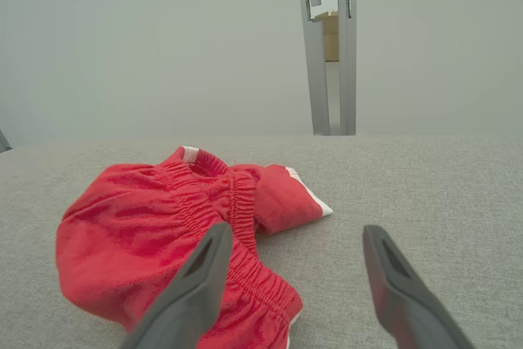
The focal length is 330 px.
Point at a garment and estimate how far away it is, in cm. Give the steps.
Pixel: (137, 222)
Endpoints: (59, 225), (301, 299)
Size in pixels = sqrt((301 - 59)^2 + (299 - 225)^2) = 253 px
True size: about 13.6 cm
Distance = focal length * true size / size in pixels = 330 * 13.6 / 253 = 17.7 cm
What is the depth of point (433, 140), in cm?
38.2
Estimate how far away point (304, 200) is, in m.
0.244
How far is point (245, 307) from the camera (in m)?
0.164
